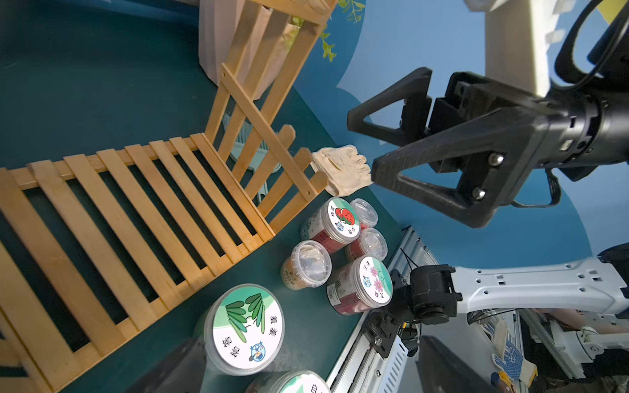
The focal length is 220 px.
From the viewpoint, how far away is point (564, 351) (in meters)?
0.906

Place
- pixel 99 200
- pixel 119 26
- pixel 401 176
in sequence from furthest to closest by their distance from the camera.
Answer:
pixel 119 26
pixel 99 200
pixel 401 176

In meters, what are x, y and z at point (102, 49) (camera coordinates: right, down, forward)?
(-0.341, -0.221, 0.374)

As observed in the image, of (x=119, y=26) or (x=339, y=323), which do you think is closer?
(x=339, y=323)

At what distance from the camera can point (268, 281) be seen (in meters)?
0.346

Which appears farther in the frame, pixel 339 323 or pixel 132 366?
pixel 339 323

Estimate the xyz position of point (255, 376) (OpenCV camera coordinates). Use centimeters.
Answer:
(-7.6, 21.7, 27.3)

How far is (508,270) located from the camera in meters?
0.378

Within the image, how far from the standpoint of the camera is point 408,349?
0.452 metres

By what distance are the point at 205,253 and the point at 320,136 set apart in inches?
17.78

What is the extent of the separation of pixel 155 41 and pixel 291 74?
1.213 feet

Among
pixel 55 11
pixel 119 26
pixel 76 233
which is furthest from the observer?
pixel 119 26

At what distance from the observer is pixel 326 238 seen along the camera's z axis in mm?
389

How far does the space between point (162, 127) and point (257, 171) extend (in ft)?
0.572

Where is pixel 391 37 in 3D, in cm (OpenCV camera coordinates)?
(18.5, -35.4, 57.2)

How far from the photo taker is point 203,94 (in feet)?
1.498

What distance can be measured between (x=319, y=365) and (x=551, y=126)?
1.204 feet

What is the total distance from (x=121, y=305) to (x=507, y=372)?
3.102 feet

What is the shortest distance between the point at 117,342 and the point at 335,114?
0.670 meters

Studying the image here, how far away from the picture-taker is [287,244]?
40.3 cm

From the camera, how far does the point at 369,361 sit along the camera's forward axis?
1.254 feet

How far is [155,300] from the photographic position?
0.240 m

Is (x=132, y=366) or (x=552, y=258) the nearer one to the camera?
(x=132, y=366)
